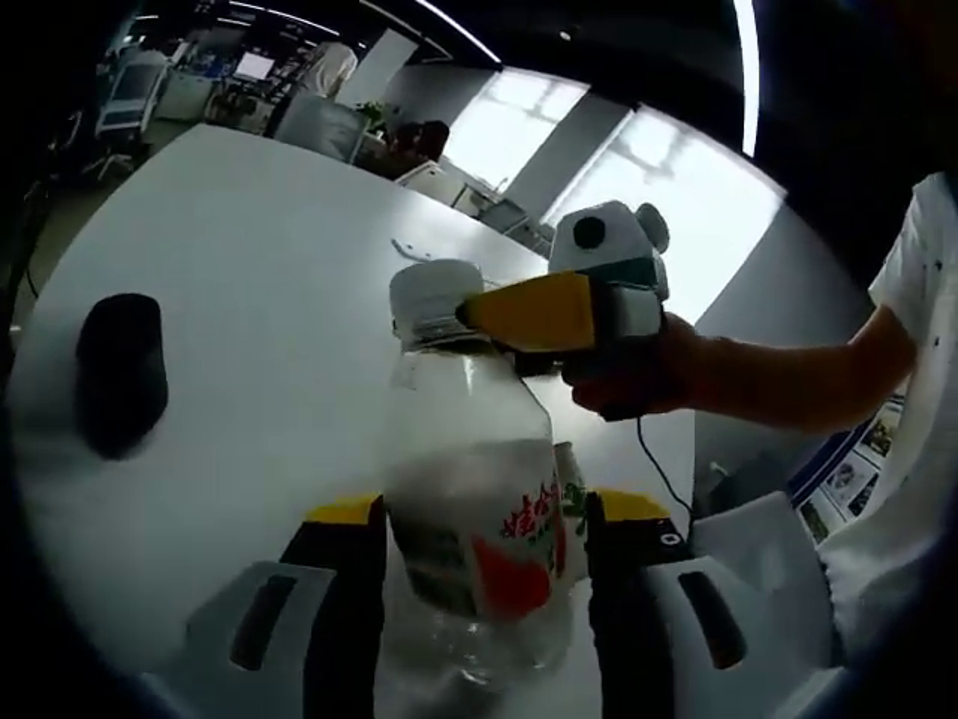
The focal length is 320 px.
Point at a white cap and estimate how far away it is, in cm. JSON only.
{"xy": [427, 291], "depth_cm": 9.4}
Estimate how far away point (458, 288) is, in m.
0.094
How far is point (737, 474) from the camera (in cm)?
151.4
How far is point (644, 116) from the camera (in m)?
2.208
